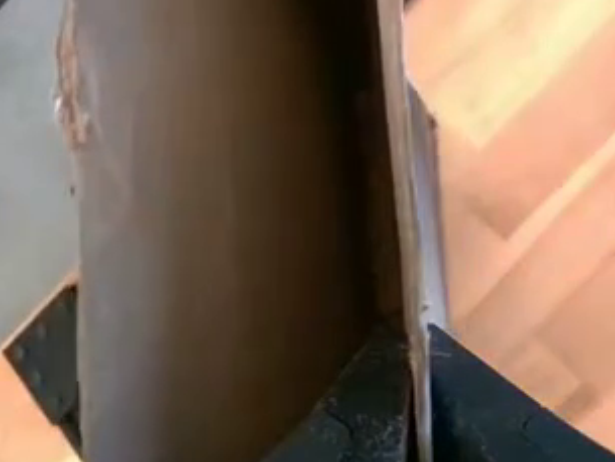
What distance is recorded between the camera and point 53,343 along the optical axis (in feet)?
1.341

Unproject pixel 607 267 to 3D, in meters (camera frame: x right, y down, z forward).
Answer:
(0.163, 0.020, 0.344)

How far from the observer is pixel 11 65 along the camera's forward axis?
1.691 metres

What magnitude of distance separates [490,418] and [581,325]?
0.302 metres

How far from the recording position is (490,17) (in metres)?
0.390

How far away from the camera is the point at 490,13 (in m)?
0.390

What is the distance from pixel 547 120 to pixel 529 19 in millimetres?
64

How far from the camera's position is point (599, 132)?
0.358m

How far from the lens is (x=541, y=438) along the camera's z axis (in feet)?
0.214

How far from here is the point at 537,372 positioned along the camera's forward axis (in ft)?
1.134

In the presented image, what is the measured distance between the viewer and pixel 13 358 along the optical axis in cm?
41.8

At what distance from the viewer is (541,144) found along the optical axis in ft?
1.203

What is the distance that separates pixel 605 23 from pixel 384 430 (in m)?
0.369

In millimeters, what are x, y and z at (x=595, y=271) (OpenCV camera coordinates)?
(157, 22, 346)

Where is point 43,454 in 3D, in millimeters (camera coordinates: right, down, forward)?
(-164, 140, 414)

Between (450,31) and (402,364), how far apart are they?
0.347 meters

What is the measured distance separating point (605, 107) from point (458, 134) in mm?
83

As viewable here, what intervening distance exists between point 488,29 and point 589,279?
0.526 ft
